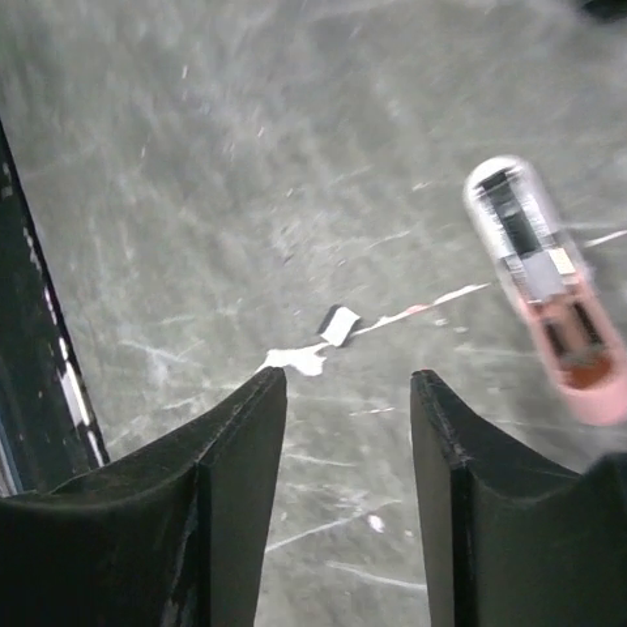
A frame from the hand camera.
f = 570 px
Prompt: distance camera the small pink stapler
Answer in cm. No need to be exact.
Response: 22 centimetres.

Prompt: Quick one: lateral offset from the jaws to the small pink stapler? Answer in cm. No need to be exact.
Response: Right by 7 centimetres.

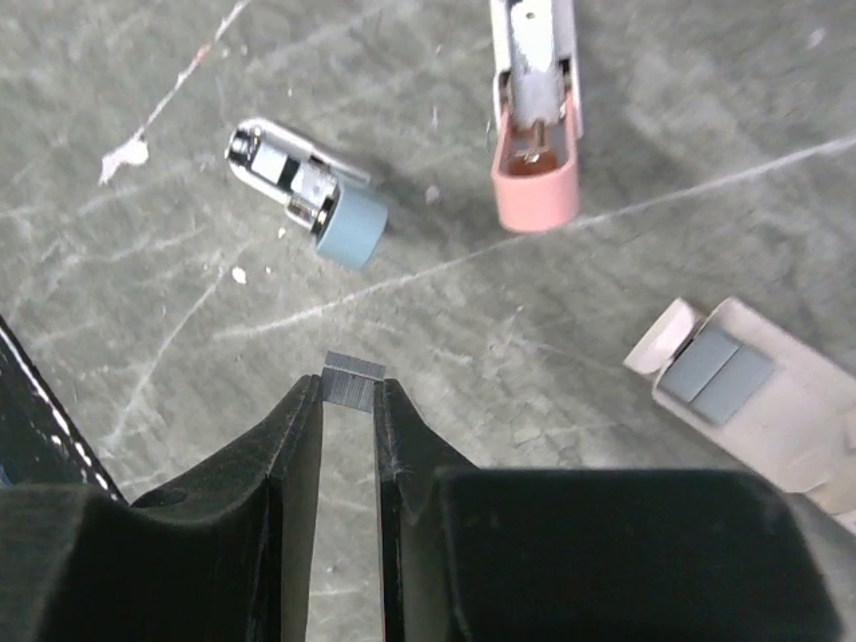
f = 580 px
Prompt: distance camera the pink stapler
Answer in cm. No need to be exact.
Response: 19 centimetres.

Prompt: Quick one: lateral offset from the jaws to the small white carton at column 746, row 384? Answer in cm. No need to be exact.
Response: Right by 13 centimetres.

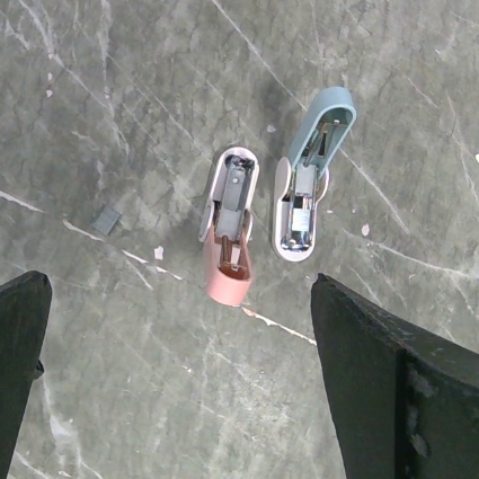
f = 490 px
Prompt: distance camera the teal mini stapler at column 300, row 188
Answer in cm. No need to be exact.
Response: 31 centimetres.

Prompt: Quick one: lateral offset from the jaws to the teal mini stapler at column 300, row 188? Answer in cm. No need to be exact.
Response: Right by 7 centimetres.

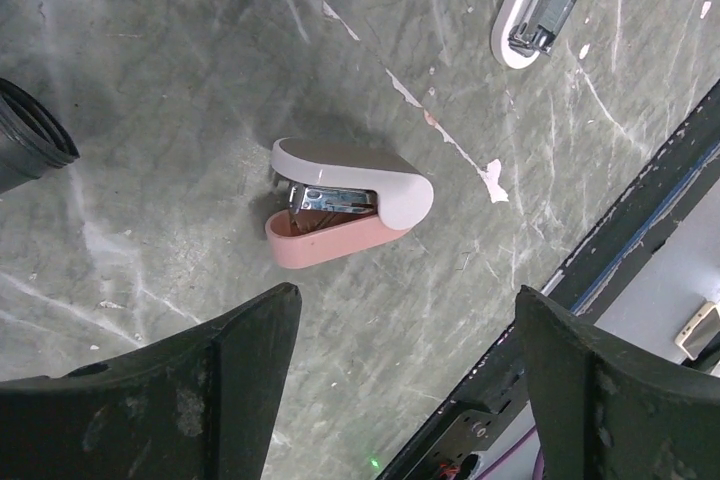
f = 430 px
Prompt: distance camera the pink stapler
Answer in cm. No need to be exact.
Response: 17 centimetres.

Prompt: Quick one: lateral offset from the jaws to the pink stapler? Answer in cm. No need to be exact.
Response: Left by 2 centimetres.

